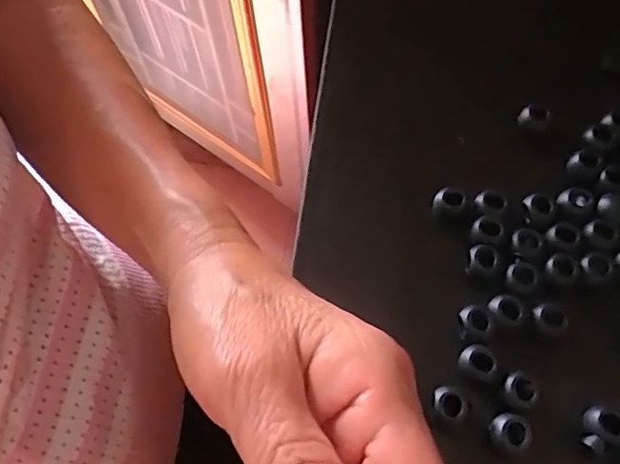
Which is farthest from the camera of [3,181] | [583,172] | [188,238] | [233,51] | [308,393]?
[233,51]

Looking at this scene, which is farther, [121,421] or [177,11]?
[177,11]

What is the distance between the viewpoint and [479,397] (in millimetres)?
220

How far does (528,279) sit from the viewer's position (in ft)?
0.765

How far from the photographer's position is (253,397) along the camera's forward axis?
0.150 m

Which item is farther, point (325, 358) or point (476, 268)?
point (476, 268)

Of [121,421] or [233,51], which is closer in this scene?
[121,421]

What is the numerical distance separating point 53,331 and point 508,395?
0.216 metres

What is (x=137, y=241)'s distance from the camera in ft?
0.765

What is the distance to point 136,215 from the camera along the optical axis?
22.9 centimetres

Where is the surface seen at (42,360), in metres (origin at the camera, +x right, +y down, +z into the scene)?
(-0.132, 0.063, 0.278)

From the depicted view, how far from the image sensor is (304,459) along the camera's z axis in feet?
0.463

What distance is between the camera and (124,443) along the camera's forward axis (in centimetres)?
29.2

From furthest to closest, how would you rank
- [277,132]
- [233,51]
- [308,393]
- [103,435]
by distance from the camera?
1. [277,132]
2. [233,51]
3. [103,435]
4. [308,393]

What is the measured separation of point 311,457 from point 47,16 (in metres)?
0.245

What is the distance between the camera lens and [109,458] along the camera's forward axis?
0.936ft

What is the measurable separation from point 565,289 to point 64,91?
0.790 feet

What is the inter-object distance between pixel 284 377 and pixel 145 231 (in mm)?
100

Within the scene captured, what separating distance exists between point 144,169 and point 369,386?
0.131 meters

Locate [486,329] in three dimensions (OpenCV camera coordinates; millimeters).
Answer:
(69, 38, 221)

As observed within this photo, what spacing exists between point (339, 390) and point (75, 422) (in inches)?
6.91

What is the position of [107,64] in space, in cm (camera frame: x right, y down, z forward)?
(-9.7, -8.0, 27.1)

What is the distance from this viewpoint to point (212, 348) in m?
0.163
